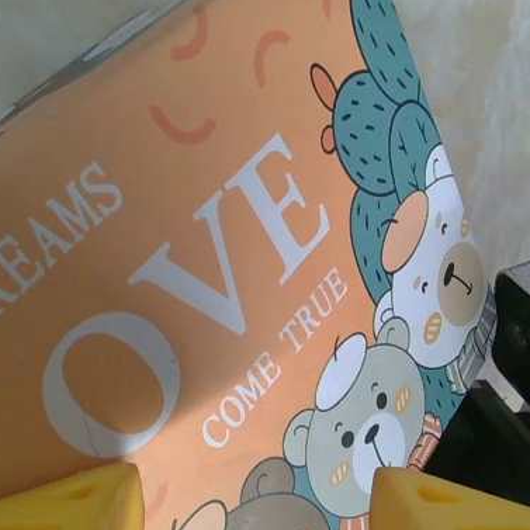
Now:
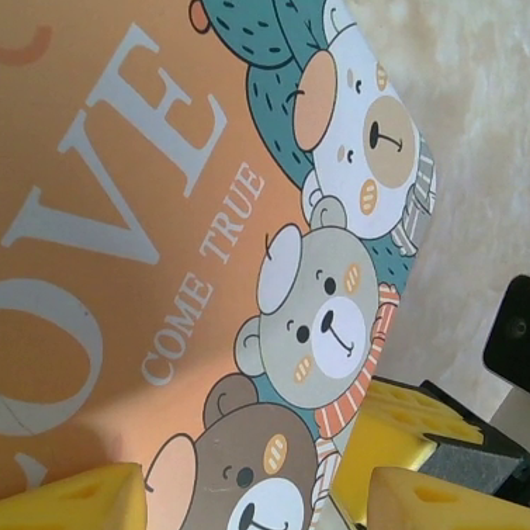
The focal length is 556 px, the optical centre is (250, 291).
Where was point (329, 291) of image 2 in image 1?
moved
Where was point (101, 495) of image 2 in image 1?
on the gripper
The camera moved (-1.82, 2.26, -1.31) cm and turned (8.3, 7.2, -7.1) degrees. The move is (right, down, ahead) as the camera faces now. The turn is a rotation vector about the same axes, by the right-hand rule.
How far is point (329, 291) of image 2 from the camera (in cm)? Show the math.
In image 1: it moved, so can't triangulate
Depth by eye ≈ 13.2 cm
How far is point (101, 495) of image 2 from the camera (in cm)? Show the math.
In image 1: it moves with the camera, so can't triangulate
Depth by eye ≈ 7.8 cm
